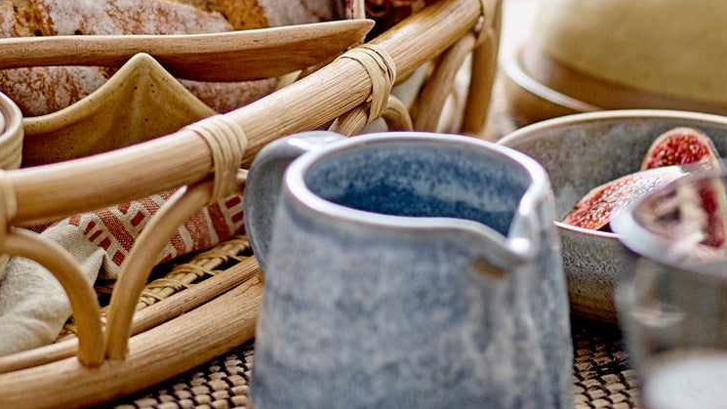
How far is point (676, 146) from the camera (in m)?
0.996
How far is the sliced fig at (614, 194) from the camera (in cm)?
94.2
